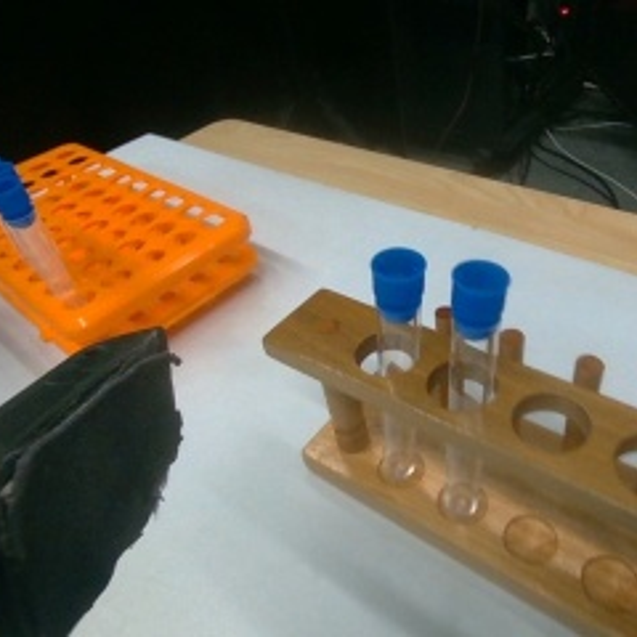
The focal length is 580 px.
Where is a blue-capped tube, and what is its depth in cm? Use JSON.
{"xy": [479, 280], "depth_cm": 16.0}
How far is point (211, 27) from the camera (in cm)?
138.7
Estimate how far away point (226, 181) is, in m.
0.502
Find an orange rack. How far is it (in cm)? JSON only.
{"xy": [149, 242], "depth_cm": 34.8}
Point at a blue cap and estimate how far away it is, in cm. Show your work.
Location: (396, 264)
Endpoints: (399, 248), (399, 319)
Size in pixels = 319 - 248 = 71 px
Physical size ≈ 2.1 cm
Distance = focal length · physical size / size in pixels = 580 · 2.1 / 71 = 17.2 cm
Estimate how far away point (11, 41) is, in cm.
102.7
